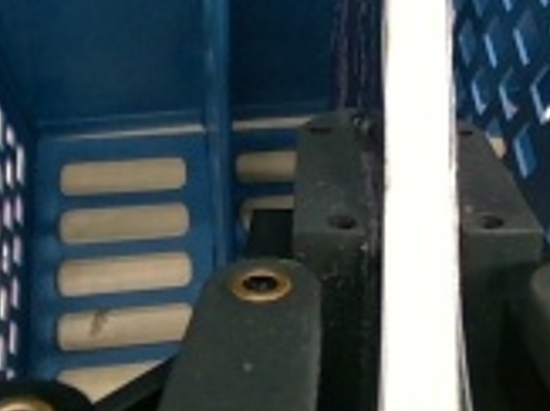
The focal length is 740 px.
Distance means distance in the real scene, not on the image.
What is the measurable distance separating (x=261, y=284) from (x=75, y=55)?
24.8cm

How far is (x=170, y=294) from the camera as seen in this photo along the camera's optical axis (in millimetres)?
335

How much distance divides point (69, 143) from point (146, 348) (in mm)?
105

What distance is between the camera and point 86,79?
1.044 ft

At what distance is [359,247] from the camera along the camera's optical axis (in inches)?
3.19

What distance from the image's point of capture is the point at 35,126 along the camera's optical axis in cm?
34.7

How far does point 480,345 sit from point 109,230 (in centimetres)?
28.0

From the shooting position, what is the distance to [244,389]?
0.202 feet

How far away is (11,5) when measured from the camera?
0.26m

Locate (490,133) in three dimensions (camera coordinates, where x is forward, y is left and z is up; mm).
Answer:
(222, -67, 23)

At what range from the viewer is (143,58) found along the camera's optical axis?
12.15 inches

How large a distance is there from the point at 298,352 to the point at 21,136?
0.947 feet

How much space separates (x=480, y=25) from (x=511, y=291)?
0.16 metres

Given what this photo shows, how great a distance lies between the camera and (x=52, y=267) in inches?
13.20

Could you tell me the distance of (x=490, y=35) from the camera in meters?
0.21

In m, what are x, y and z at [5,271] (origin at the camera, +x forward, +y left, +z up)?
(0.291, 0.103, -0.024)

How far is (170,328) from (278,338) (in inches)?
10.64

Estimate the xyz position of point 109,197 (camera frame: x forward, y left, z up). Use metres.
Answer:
(0.350, 0.077, 0.005)
